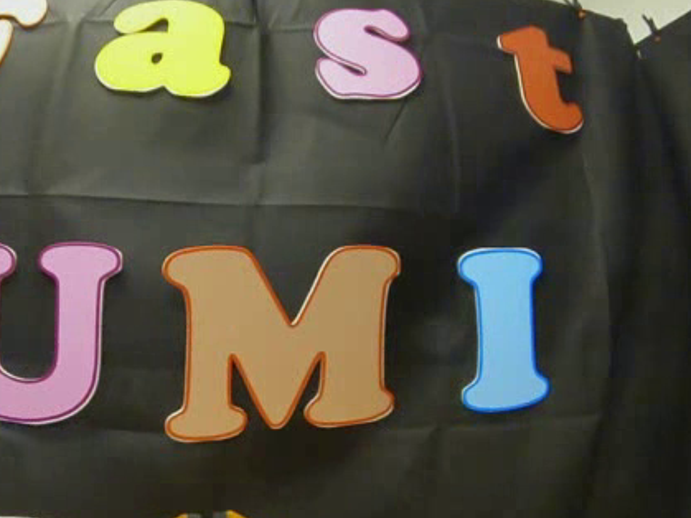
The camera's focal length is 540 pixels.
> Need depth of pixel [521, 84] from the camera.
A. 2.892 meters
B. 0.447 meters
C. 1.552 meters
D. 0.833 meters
D. 0.833 meters
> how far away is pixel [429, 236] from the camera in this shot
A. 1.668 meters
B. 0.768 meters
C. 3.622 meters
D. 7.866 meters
B. 0.768 meters
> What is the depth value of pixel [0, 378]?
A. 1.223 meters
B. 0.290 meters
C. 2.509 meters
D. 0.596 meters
D. 0.596 meters
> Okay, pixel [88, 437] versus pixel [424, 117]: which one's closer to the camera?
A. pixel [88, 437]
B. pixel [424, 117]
A. pixel [88, 437]
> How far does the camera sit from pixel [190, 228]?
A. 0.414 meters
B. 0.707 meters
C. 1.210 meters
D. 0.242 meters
B. 0.707 meters
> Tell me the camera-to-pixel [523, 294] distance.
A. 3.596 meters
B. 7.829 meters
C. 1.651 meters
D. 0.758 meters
D. 0.758 meters
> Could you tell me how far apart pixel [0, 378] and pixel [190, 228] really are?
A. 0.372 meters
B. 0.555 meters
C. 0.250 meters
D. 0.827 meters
A. 0.372 meters
